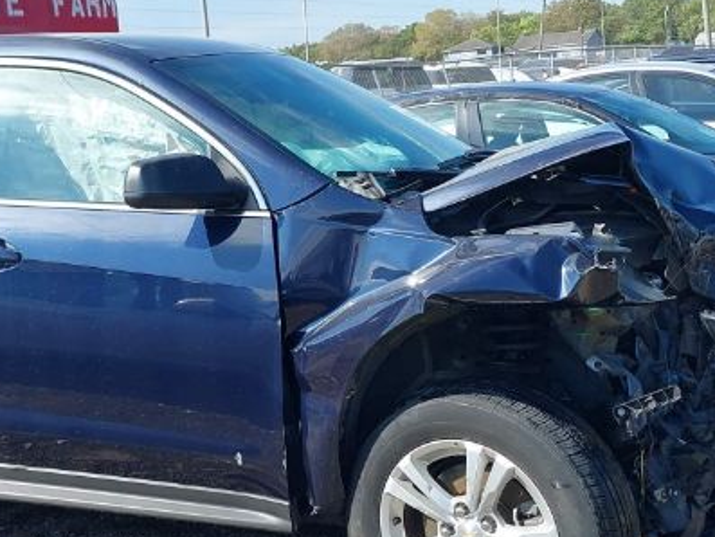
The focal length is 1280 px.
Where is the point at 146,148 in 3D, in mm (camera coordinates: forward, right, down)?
(4043, -674, -384)

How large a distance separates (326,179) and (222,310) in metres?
0.51

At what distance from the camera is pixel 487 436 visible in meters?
3.45

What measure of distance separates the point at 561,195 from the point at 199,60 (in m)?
1.33

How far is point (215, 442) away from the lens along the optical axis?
3804 millimetres

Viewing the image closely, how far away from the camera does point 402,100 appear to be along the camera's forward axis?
8.59 metres

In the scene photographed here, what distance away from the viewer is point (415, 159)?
4.36 m

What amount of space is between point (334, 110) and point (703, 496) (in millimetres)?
1807

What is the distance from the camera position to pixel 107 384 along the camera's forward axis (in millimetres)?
3894

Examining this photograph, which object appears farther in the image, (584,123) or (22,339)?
(584,123)

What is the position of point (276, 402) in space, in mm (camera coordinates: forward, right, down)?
(3699, -235, 389)

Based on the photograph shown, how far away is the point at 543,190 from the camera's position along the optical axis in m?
3.88

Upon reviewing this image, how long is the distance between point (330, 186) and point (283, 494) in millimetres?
921

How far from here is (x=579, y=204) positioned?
388 cm

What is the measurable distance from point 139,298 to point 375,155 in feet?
3.11

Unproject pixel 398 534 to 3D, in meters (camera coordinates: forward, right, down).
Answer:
(3.62, 0.11, 0.74)

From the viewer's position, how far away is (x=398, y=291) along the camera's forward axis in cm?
355

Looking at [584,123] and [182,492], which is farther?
[584,123]

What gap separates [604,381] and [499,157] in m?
0.76

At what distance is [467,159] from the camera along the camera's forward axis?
180 inches
